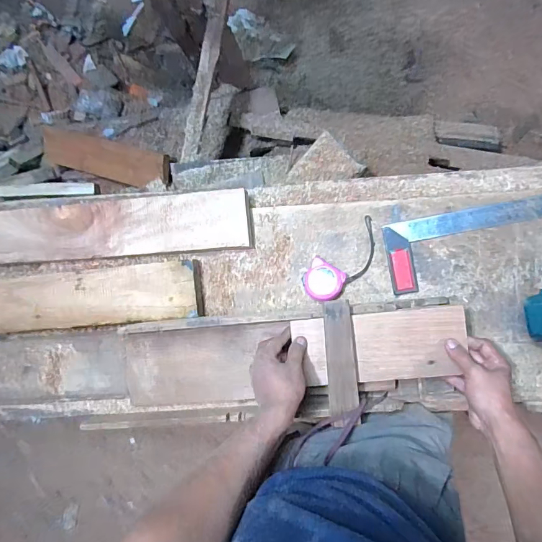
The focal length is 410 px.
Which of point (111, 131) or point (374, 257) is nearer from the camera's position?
point (374, 257)

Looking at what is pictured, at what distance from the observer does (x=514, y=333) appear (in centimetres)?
65.7

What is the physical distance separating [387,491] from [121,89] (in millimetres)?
1693

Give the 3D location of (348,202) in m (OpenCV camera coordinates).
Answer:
(0.143, -0.122, 0.740)

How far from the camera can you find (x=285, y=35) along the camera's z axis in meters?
1.661

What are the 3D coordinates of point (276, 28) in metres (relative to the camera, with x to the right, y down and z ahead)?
(0.030, -0.958, 1.676)

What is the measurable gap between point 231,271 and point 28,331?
1.413ft

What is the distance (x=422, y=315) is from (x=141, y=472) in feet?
4.212

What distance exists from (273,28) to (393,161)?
0.944m

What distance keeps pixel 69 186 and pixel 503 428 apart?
1352mm

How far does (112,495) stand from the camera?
1480mm

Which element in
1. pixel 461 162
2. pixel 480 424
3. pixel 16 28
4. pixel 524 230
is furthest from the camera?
pixel 16 28

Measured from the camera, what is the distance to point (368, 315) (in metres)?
0.622

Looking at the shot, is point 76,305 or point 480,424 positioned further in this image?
point 76,305

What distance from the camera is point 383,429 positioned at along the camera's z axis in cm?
61.2

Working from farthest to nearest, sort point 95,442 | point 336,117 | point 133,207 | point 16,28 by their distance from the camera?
1. point 16,28
2. point 95,442
3. point 336,117
4. point 133,207

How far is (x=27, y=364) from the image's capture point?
30.16 inches

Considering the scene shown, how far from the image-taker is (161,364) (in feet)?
2.359

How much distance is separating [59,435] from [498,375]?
153.0 centimetres

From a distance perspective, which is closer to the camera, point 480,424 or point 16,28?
point 480,424

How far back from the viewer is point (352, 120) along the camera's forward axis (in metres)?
1.289

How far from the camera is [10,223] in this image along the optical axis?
34.70 inches

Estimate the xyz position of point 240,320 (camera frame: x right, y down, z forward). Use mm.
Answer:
(-46, 80, 655)
